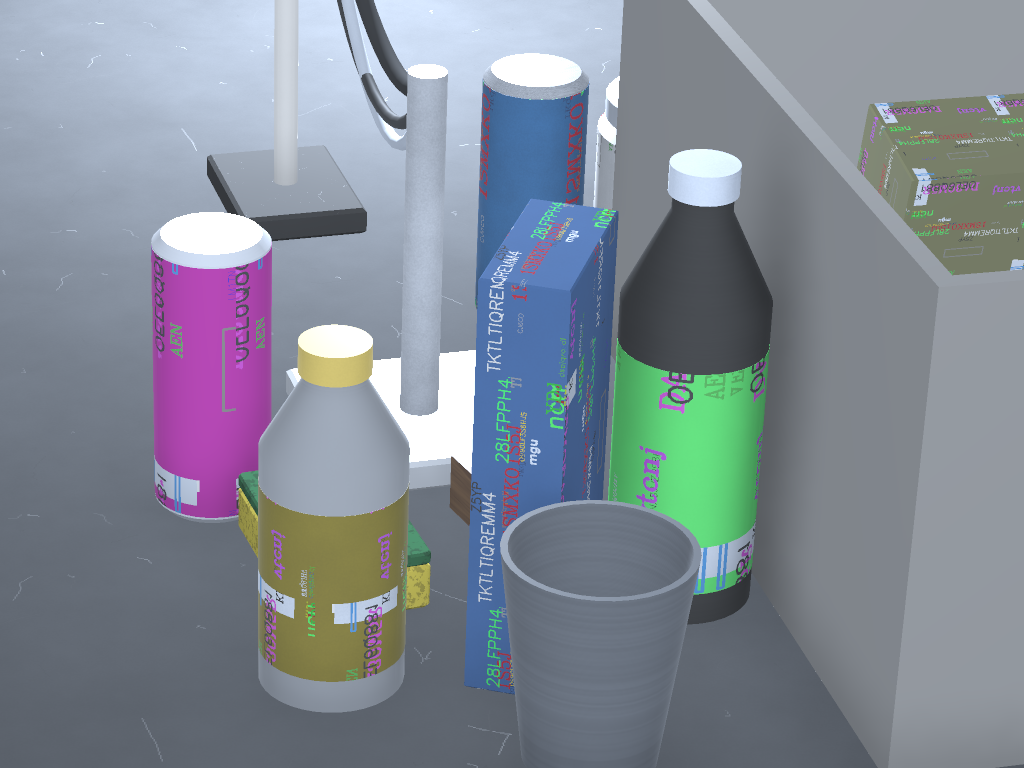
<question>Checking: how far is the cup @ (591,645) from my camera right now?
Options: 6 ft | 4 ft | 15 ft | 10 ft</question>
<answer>4 ft</answer>
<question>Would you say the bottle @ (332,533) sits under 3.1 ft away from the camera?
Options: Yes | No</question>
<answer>No</answer>
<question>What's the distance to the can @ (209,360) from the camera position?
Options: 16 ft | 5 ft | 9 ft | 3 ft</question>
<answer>5 ft</answer>
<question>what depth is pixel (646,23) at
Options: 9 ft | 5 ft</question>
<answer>5 ft</answer>
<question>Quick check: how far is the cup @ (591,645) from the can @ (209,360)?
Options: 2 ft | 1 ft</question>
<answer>1 ft</answer>
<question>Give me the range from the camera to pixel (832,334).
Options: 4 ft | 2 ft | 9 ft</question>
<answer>4 ft</answer>
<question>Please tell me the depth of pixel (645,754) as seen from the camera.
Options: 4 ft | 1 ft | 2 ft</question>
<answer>4 ft</answer>
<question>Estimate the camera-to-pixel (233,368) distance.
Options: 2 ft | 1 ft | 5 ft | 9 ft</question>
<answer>5 ft</answer>
